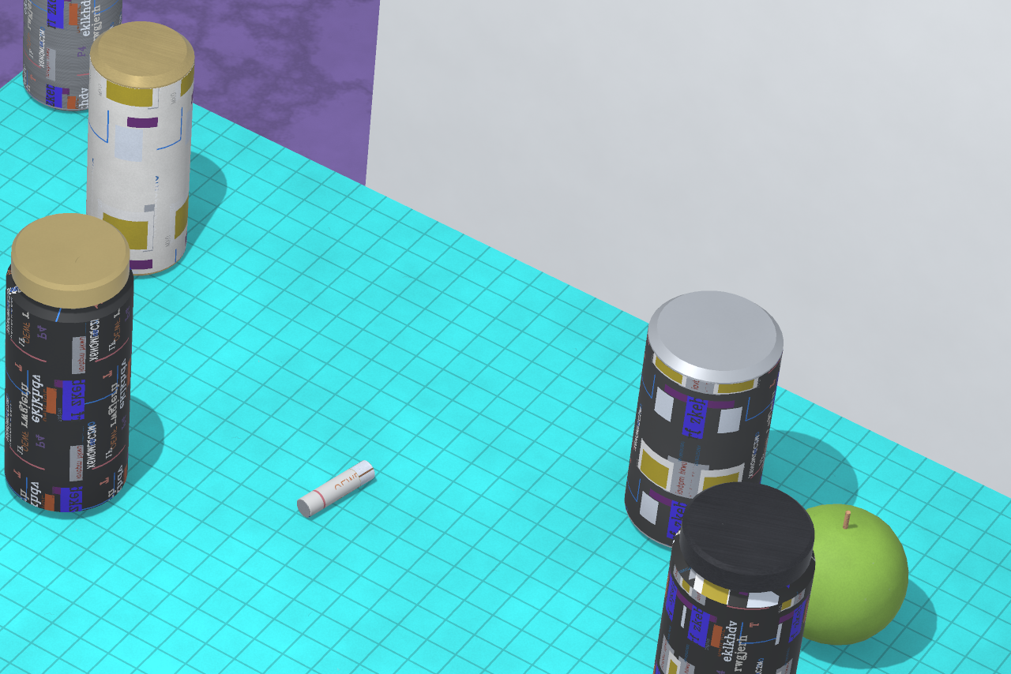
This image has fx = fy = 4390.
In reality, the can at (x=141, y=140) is 0.05 meters wide.
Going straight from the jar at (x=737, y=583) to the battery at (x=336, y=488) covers 0.28 meters.
